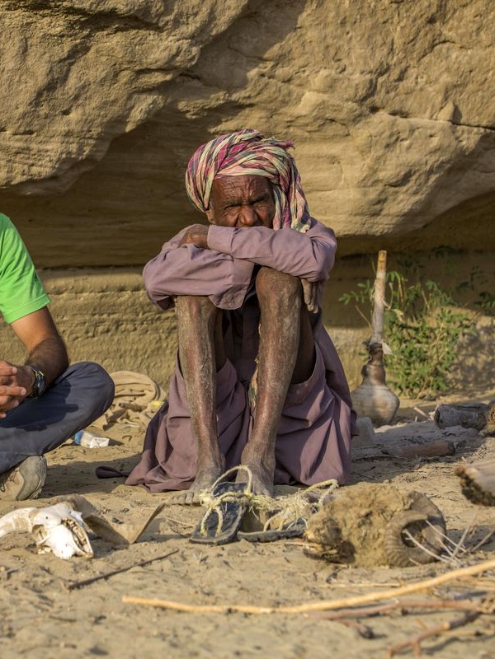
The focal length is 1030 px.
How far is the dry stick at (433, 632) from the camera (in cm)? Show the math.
Edge pixels: (388, 658), (480, 612)
Physical size ≈ 20.4 cm
Size in the image = √((480 − 388)² + (658 − 612)²) = 103 px
Distance from the camera = focal length × physical size ÷ size in the image = 1030 × 20.4 ÷ 103 = 204.0 cm
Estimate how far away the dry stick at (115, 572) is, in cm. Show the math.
Edge pixels: (66, 588), (177, 552)
Physical size ≈ 28.5 cm
Size in the image = √((177 − 66)² + (588 − 552)²) = 117 px
Distance from the camera = focal length × physical size ÷ size in the image = 1030 × 28.5 ÷ 117 = 250.9 cm
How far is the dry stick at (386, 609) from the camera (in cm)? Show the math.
Edge pixels: (314, 614), (479, 605)
Physical size ≈ 34.7 cm
Size in the image = √((479 − 314)² + (614 − 605)²) = 165 px
Distance from the camera = focal length × physical size ÷ size in the image = 1030 × 34.7 ÷ 165 = 216.6 cm
